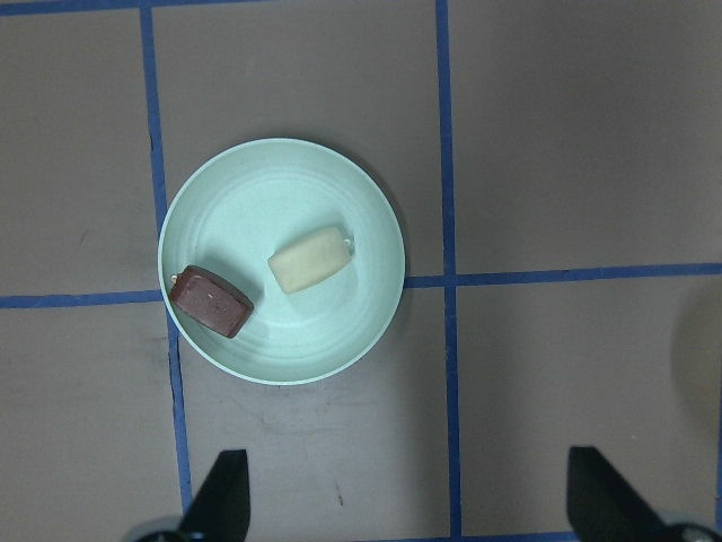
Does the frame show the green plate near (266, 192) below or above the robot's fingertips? above
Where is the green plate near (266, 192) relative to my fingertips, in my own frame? left by 95 millimeters; up by 95 millimeters; forward by 291 millimeters
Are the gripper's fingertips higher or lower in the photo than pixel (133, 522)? higher
